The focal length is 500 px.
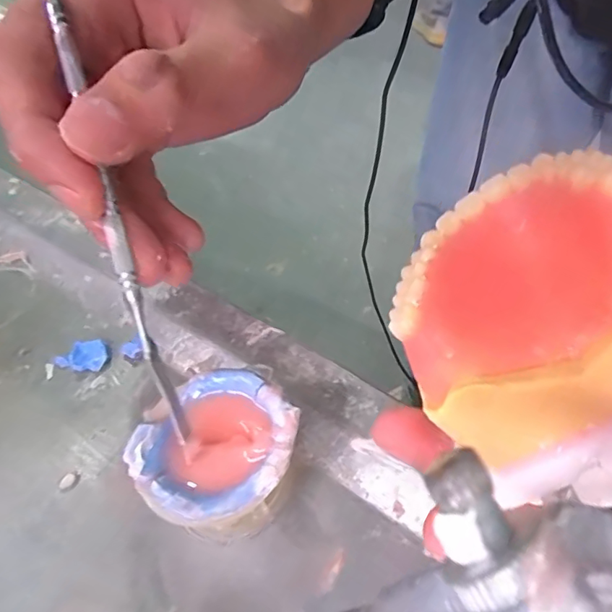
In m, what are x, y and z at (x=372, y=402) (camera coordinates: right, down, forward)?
(0.026, 0.035, 0.187)

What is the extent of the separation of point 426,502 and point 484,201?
0.102 m

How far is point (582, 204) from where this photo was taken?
3.47 inches

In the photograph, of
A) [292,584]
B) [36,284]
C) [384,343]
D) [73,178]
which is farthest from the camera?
[384,343]

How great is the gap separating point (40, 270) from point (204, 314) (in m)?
0.090

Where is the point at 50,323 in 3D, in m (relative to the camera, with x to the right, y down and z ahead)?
(-0.108, 0.006, 0.233)

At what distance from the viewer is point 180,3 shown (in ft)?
0.534

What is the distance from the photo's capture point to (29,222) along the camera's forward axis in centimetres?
26.5

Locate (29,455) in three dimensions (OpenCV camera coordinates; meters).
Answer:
(-0.096, 0.052, 0.196)

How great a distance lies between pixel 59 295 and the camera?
9.50 inches

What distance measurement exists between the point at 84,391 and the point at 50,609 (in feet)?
0.237

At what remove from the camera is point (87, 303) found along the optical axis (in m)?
0.236

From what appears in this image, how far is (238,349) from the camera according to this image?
206 mm

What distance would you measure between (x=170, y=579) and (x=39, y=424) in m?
0.079

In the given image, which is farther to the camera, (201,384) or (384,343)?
(384,343)

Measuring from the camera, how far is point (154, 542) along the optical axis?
0.173 m

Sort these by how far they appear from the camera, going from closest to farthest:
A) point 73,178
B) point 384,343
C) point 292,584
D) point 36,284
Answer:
point 73,178
point 292,584
point 36,284
point 384,343

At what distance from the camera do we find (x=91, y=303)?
0.236 m

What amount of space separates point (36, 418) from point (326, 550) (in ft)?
0.393

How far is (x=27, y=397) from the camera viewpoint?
211mm

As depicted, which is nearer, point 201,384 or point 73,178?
point 73,178

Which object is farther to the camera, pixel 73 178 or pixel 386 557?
pixel 386 557
